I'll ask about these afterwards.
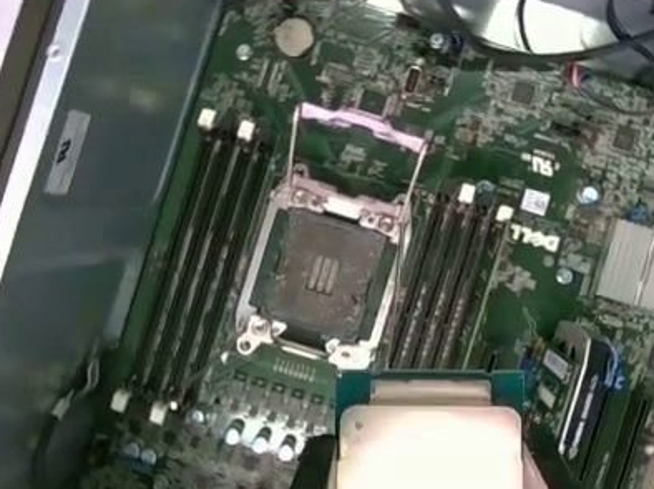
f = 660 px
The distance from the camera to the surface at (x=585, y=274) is 33.8 cm.
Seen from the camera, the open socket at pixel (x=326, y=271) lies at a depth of 34.7 cm.
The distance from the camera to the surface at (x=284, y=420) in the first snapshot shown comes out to 35.5 cm.
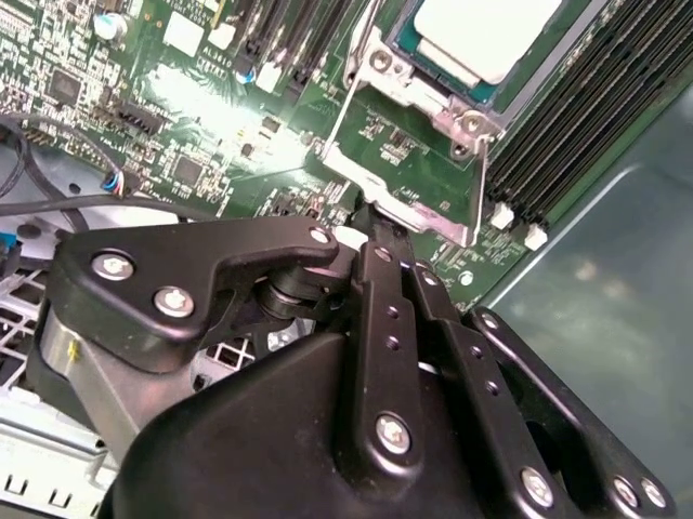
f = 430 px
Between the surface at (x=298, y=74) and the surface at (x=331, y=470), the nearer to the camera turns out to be the surface at (x=331, y=470).
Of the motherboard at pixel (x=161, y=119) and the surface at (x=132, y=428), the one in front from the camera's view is the surface at (x=132, y=428).
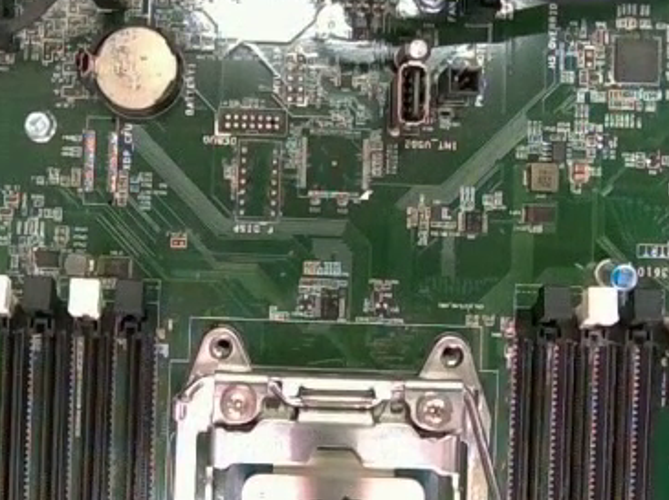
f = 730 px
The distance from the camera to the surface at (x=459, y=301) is 18.2 cm.
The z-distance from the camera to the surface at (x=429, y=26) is 18.1 cm.
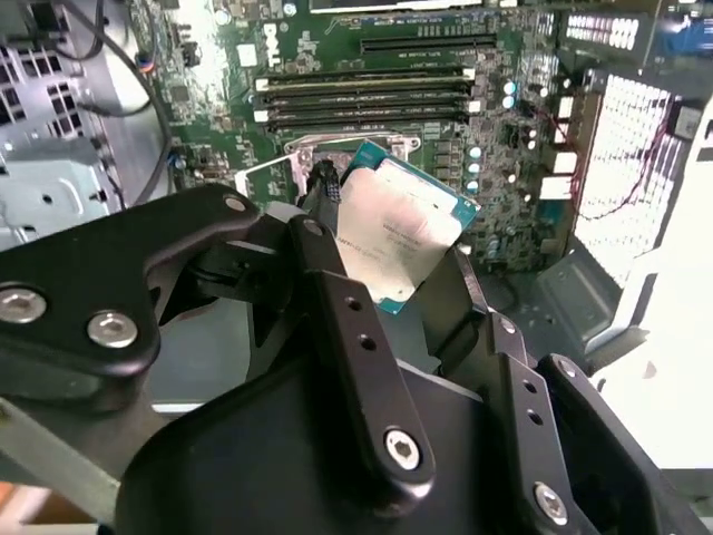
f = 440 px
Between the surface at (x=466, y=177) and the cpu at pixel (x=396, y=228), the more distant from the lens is the surface at (x=466, y=177).
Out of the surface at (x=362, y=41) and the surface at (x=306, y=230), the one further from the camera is the surface at (x=362, y=41).
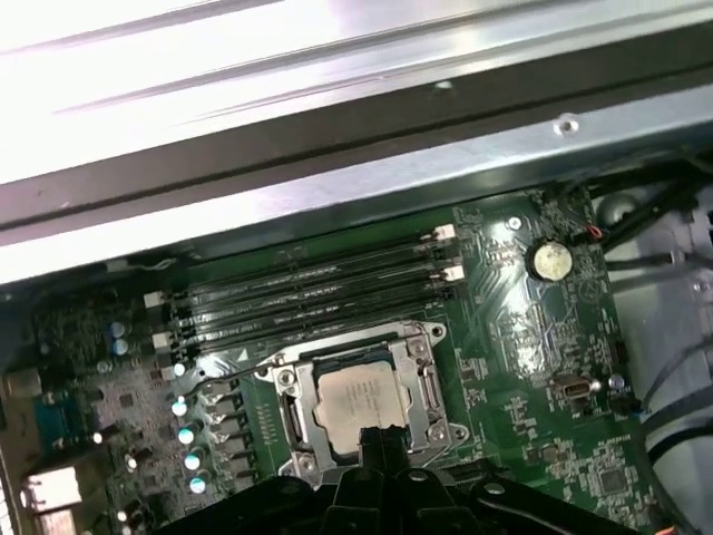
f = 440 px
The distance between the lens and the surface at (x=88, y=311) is 23.5 cm.
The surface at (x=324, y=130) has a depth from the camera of 8.2 cm.
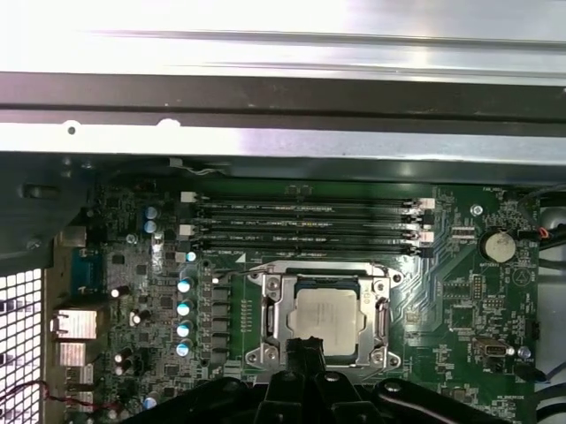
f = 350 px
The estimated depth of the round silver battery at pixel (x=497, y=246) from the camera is 22.9 cm.
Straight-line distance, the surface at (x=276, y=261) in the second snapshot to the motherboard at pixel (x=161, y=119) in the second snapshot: 12.1 cm.
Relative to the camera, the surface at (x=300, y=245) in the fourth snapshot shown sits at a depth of 10.5 cm.
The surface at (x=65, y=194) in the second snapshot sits 22.0 cm from the camera.
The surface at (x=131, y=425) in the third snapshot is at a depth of 17.4 cm.
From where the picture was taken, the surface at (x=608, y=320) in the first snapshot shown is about 33.7 cm away.
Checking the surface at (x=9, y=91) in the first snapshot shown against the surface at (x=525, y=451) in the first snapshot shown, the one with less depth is the surface at (x=525, y=451) in the first snapshot shown.
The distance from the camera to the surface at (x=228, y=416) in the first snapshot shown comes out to 35.8 cm.
